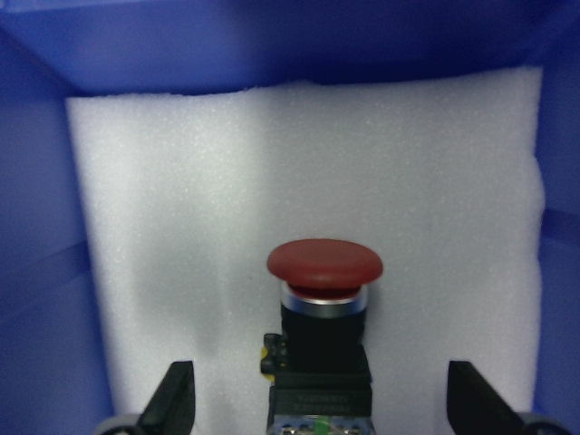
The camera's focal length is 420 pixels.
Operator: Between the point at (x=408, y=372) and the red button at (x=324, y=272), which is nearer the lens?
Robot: The red button at (x=324, y=272)
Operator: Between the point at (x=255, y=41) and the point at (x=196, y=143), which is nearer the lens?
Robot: The point at (x=255, y=41)
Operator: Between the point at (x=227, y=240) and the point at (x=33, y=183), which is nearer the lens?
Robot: The point at (x=33, y=183)
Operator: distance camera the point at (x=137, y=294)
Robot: About 0.164 m
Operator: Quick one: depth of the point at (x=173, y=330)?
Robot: About 0.167 m
